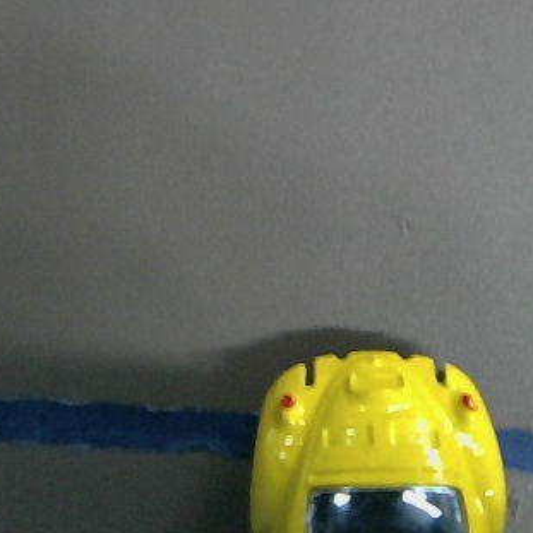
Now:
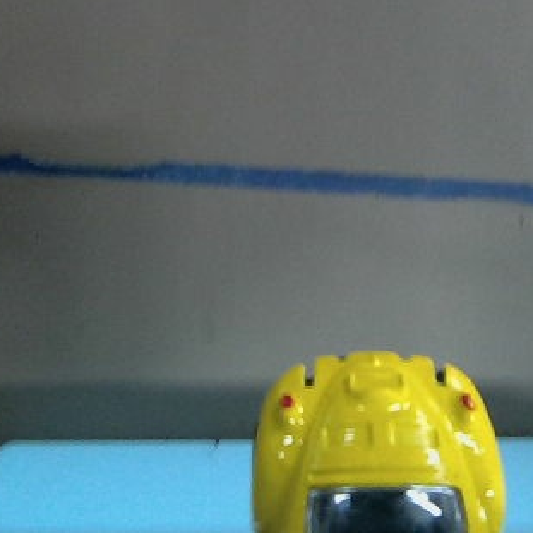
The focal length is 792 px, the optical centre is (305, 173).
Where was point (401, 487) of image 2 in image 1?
moved
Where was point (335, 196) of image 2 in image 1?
[129, 451]
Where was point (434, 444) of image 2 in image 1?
moved
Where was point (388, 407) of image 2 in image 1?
moved
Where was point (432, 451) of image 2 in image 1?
moved
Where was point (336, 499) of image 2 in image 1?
moved
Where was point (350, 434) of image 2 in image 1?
moved
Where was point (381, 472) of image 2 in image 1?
moved
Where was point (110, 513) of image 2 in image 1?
out of view
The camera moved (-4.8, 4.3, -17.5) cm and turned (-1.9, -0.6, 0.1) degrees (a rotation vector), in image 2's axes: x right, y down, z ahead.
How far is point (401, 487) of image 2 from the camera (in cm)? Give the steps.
Match in image 1: it moved, so can't triangulate
Estimated depth ≈ 13.5 cm
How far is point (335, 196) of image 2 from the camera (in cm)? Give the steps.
Match in image 1: (129, 451)
Lens distortion: small
Corrected for the turn = (129, 451) rotated by (1.9, 0.6, -0.1) degrees = (140, 422)
Parallax in y = 422 - 196 = 226 px
Pixels from centre = 422 - 173 = 249 px
Depth = (focal length × move down - pixels from centre × move ahead) / parallax = (792 × 4.3 - 249 × (-17.5)) / 226 = (3405.6 - (-4357.5)) / 226 = 7763.1 / 226 = 34.4 cm
